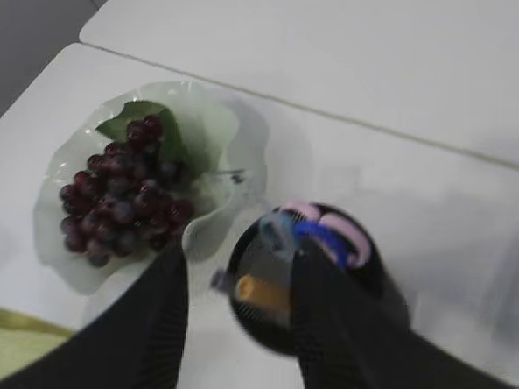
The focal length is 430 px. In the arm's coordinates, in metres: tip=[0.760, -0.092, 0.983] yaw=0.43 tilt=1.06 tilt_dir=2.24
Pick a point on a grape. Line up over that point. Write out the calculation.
Grape: pixel (126, 200)
Where the gripper would land: (355, 361)
Error right in the image ≈ -0.160 m
Error up in the image ≈ 0.128 m
Image right, in the arm's axes = (cos(yaw), sin(yaw)) = (cos(0.43), sin(0.43)) = (0.909, 0.417)
Image up, in the arm's axes = (-sin(yaw), cos(yaw)) = (-0.417, 0.909)
Move = error right · image right + error up · image up = -0.160 · (0.909, 0.417) + 0.128 · (-0.417, 0.909) = (-0.199, 0.050) m
New position = tip + move = (0.760, -0.092) + (-0.199, 0.050) = (0.561, -0.042) m
Length of the move = √((-0.199)² + 0.050²) = 0.205 m
Lined up already (within 0.02 m)? 0.205 ≥ 0.02, so no
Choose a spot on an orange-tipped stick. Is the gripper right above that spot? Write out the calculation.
Orange-tipped stick: pixel (261, 292)
Where the gripper would land: (355, 361)
Error right in the image ≈ -0.023 m
Error up in the image ≈ 0.016 m
Image right, in the arm's axes = (cos(yaw), sin(yaw)) = (cos(0.43), sin(0.43)) = (0.909, 0.417)
Image up, in the arm's axes = (-sin(yaw), cos(yaw)) = (-0.417, 0.909)
Move = error right · image right + error up · image up = -0.023 · (0.909, 0.417) + 0.016 · (-0.417, 0.909) = (-0.028, 0.005) m
New position = tip + move = (0.760, -0.092) + (-0.028, 0.005) = (0.732, -0.087) m
Length of the move = √((-0.028)² + 0.005²) = 0.028 m
Lined up (within 0.02 m)? 0.028 ≥ 0.02, so no
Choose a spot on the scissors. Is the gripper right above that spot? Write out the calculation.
Scissors: pixel (326, 232)
Where the gripper would land: (355, 361)
Error right in the image ≈ 0.012 m (measured parallel to the ground, though from here the point appears left of the landing spot)
Error up in the image ≈ 0.038 m
Image right, in the arm's axes = (cos(yaw), sin(yaw)) = (cos(0.43), sin(0.43)) = (0.909, 0.417)
Image up, in the arm's axes = (-sin(yaw), cos(yaw)) = (-0.417, 0.909)
Move = error right · image right + error up · image up = 0.012 · (0.909, 0.417) + 0.038 · (-0.417, 0.909) = (-0.005, 0.040) m
New position = tip + move = (0.760, -0.092) + (-0.005, 0.040) = (0.755, -0.052) m
Length of the move = √((-0.005)² + 0.040²) = 0.040 m
Lined up (within 0.02 m)? 0.040 ≥ 0.02, so no
